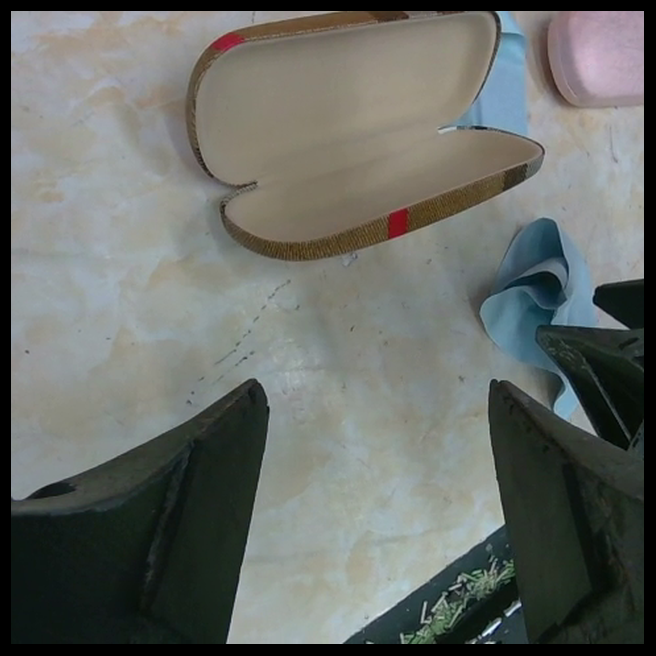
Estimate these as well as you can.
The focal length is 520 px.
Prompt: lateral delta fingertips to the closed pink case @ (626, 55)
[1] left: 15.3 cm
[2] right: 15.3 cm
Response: [2]

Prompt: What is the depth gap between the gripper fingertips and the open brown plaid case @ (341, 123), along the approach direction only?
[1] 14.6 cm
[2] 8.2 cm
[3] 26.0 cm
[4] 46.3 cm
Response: [1]

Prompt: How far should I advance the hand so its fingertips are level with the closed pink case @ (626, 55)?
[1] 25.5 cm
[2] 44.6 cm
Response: [1]

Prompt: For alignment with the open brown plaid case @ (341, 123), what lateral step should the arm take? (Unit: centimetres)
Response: left: 1.8 cm

